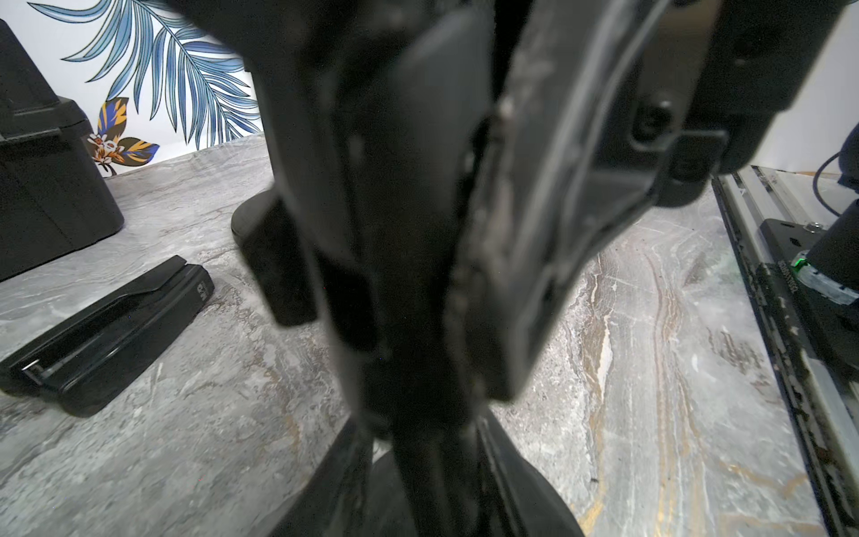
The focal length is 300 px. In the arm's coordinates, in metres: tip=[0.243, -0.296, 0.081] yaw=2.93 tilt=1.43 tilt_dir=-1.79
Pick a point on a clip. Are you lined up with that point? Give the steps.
Clip: at (108, 334)
Spot straight below the gripper: (421, 512)
Error right in the picture ≈ -0.185 m
Error up in the picture ≈ 0.071 m
Picture right, in the arm's axes = (cos(yaw), sin(yaw)) = (cos(2.93), sin(2.93)) = (-0.978, 0.210)
Picture up, in the arm's axes = (-sin(yaw), cos(yaw)) = (-0.210, -0.978)
Move = error right × picture right + error up × picture up = -0.185 × (-0.978, 0.210) + 0.071 × (-0.210, -0.978) = (0.166, -0.108) m
Target = tip + move = (0.243, -0.296) + (0.166, -0.108) = (0.409, -0.404) m
Distance to move = √(0.166² + (-0.108)²) = 0.198 m
Lined up (within 0.02 m)? 0.198 ≥ 0.02, so no
